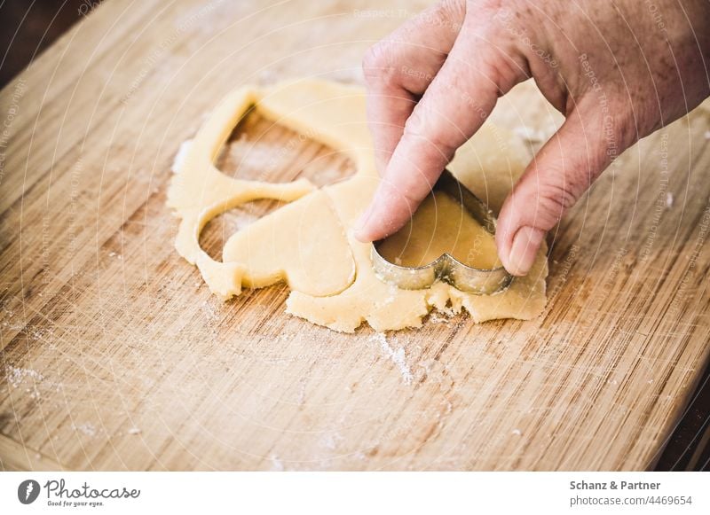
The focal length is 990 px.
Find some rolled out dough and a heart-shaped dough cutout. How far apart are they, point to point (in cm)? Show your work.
Rolled out dough: at (330, 215), depth: about 42.9 cm
Heart-shaped dough cutout: at (295, 248), depth: about 41.9 cm
Offset in the image plane: about 2.0 cm
Depth offset = 42.9 - 41.9 = 1.0 cm
Distance = sqrt(offset in the image plane^2 + depth offset^2) = sqrt(2.0^2 + 1.0^2) = 2.2 cm
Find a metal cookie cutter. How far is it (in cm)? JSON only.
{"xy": [447, 261], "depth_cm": 40.0}
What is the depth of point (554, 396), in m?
0.39
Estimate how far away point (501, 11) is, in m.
0.38
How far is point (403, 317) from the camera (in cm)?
40.3
